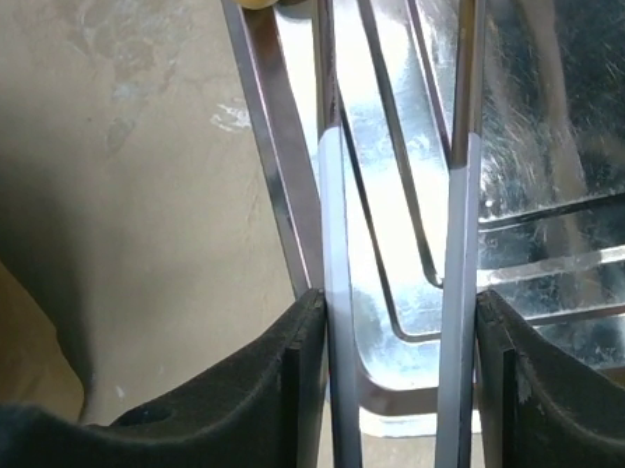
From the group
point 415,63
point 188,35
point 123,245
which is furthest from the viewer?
point 123,245

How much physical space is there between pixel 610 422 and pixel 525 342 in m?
0.04

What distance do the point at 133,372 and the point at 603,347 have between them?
26.2 centimetres

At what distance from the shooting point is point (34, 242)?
395 mm

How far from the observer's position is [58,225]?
382mm

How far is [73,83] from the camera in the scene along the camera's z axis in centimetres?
35.8

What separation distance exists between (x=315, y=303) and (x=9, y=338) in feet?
1.12

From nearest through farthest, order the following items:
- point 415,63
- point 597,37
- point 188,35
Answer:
point 597,37, point 415,63, point 188,35

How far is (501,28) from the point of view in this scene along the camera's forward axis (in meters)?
0.23

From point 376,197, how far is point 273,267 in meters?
0.07

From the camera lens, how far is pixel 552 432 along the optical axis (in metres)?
0.06

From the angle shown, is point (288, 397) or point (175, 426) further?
point (288, 397)

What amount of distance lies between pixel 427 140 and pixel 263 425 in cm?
19.6

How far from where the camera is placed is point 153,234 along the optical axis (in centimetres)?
34.4

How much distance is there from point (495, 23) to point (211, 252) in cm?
18.1

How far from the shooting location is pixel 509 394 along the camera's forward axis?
89 mm

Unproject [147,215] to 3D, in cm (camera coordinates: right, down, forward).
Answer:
(-8.7, -1.0, 34.5)

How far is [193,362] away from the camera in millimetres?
344

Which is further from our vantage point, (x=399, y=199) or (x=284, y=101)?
(x=284, y=101)

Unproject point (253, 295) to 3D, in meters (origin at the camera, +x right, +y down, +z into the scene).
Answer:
(-0.028, 0.031, 0.316)

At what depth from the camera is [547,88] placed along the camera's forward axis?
226 millimetres

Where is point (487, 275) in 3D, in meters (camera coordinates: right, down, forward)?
(0.074, 0.018, 0.249)

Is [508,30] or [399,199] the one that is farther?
[399,199]
